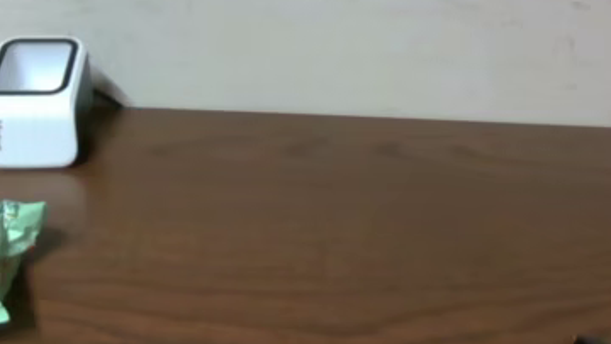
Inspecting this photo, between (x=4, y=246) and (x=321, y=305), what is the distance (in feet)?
0.654

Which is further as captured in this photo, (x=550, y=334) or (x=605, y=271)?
(x=605, y=271)

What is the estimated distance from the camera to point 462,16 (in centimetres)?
55.1

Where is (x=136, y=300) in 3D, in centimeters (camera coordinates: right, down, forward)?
(-10.6, 8.1, 33.7)

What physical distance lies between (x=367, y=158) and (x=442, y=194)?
8.2 centimetres

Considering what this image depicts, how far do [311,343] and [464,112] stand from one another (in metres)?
0.366

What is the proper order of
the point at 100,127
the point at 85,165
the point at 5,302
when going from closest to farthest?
the point at 5,302, the point at 85,165, the point at 100,127

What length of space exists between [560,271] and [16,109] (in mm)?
437

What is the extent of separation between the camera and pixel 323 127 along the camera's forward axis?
1.883 ft

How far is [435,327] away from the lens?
0.331m

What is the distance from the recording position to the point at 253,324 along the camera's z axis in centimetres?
32.5

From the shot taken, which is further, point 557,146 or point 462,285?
point 557,146

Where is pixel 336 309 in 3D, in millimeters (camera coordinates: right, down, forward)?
(19, 86, 341)

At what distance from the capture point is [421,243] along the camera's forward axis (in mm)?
408

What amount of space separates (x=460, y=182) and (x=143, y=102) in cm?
34.1

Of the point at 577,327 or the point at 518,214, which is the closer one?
the point at 577,327

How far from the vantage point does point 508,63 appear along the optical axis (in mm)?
573

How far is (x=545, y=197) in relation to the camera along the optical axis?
474 mm

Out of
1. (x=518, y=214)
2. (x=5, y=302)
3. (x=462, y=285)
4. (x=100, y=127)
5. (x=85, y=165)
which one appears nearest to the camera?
(x=5, y=302)

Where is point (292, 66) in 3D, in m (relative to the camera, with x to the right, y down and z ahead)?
(-0.014, -0.108, 0.576)

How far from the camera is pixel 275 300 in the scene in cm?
34.4

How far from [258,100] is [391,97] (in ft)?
0.460

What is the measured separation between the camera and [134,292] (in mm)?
345
